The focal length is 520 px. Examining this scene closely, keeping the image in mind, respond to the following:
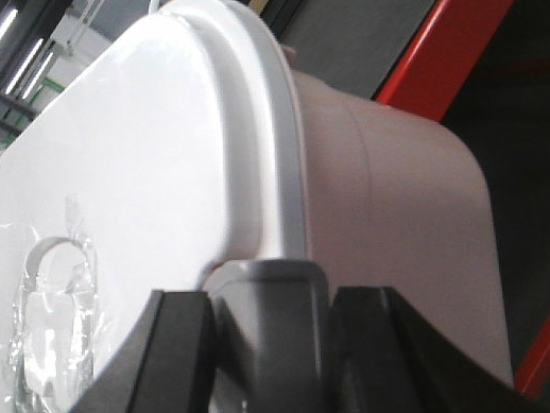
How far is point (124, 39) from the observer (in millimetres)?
178

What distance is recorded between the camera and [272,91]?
0.130 meters

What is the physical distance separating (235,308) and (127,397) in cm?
3.1

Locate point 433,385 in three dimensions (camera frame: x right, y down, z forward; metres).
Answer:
(0.022, 0.025, 0.077)

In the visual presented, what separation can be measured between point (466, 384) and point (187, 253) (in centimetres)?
7.7

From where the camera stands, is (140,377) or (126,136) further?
(126,136)

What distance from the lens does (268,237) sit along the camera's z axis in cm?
12.4

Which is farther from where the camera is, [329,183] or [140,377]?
[329,183]

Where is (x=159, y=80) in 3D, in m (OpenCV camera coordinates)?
(-0.034, -0.037, 0.153)

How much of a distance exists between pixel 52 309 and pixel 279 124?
0.110m

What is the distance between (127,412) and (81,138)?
137mm

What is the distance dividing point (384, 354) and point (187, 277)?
0.062 metres

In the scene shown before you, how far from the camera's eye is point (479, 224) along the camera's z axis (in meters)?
0.180

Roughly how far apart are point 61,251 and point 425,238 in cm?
12.6

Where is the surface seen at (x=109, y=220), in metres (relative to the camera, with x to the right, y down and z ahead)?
(-0.052, 0.004, 0.167)

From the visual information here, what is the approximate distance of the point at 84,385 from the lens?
6.37 inches

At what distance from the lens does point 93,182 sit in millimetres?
179

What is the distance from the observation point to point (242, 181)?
12.6 cm

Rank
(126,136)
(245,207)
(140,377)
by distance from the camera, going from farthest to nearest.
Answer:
(126,136) > (245,207) > (140,377)

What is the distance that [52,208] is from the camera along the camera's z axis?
203 millimetres

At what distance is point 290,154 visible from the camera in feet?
0.416

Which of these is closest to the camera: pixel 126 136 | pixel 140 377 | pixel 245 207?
pixel 140 377
